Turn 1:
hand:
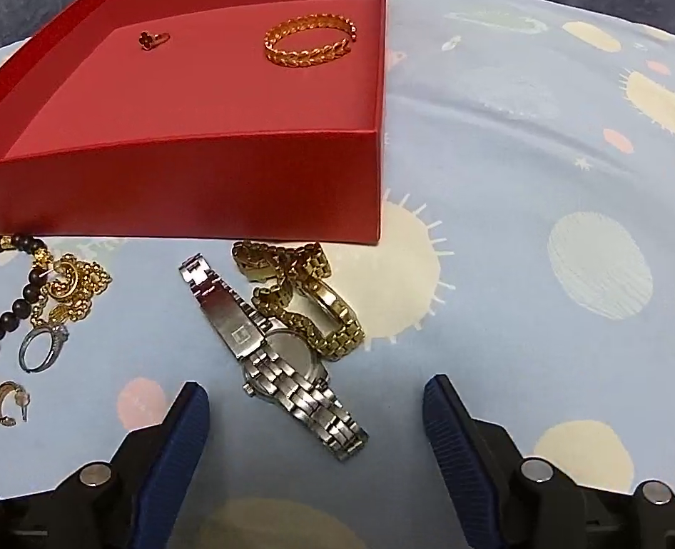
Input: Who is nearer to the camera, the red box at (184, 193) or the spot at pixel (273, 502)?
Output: the spot at pixel (273, 502)
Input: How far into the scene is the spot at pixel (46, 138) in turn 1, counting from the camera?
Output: 22.1cm
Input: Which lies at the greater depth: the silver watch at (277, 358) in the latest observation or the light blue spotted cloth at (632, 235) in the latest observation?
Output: the light blue spotted cloth
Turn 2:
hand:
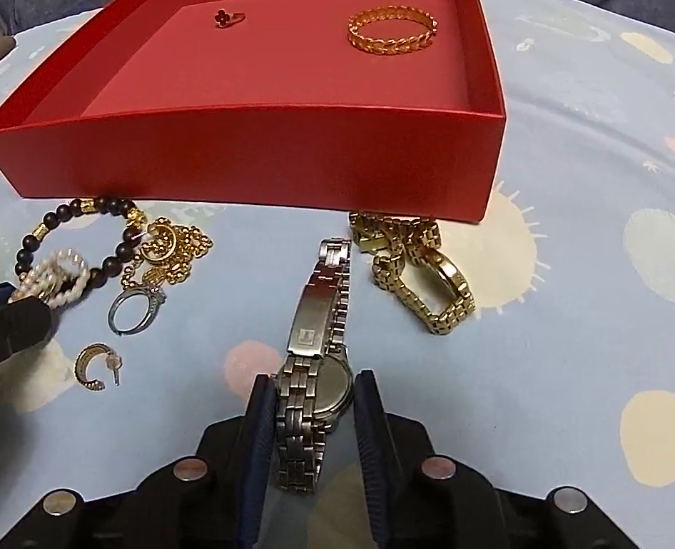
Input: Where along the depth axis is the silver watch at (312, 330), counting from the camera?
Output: 13.2cm
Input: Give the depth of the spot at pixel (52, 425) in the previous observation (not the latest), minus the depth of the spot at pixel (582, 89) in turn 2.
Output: -8.4cm
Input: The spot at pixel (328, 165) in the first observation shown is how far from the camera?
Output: 12.7cm
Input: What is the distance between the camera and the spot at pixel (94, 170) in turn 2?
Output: 17.1cm
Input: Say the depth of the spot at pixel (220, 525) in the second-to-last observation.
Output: 10.5cm
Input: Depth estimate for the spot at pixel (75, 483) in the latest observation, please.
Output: 11.5cm
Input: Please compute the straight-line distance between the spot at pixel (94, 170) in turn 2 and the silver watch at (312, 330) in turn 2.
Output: 12.5cm
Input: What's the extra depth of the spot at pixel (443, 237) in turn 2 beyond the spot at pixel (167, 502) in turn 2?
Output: 9.3cm
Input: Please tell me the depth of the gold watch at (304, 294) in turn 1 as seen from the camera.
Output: 14.2cm
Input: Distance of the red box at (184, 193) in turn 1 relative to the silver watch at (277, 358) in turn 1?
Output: 6.4cm
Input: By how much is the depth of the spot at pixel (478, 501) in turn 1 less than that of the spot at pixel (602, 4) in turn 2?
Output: 48.7cm
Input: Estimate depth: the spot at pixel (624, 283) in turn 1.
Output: 14.0cm
